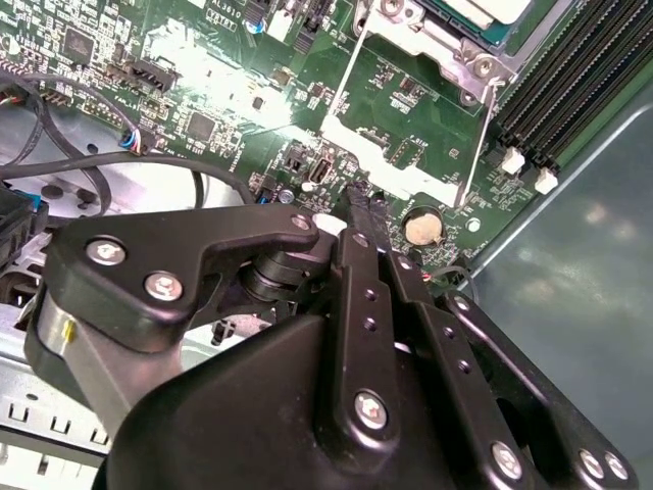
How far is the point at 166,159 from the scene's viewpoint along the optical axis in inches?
7.59

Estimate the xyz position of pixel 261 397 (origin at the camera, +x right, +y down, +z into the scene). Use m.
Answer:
(-0.010, 0.025, 0.064)

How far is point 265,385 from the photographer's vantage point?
6.7 cm

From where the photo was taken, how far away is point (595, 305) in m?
0.195

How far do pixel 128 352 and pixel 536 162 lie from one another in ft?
0.590

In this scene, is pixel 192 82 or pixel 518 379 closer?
pixel 518 379

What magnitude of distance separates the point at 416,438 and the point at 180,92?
17.2 centimetres

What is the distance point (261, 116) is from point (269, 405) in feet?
0.496

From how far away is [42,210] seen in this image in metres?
0.166

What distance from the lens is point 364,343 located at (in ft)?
0.252

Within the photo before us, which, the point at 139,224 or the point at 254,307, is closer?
the point at 139,224

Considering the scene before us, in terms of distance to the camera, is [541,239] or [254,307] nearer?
[254,307]

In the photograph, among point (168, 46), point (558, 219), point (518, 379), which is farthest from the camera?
point (558, 219)

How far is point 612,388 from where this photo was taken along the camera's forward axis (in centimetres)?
22.4

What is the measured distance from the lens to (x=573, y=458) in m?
0.077

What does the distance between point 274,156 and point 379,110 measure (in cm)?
5.4

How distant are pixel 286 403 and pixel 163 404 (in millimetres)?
19

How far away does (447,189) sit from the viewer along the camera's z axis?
0.153 metres

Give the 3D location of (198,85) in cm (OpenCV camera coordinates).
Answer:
(-5.6, -7.0, 18.0)

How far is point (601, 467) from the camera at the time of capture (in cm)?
7.8

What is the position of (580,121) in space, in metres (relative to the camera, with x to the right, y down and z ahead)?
(0.115, -0.054, 0.180)

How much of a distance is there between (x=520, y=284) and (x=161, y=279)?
180 mm

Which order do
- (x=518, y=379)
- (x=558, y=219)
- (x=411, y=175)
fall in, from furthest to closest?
(x=558, y=219) > (x=411, y=175) > (x=518, y=379)
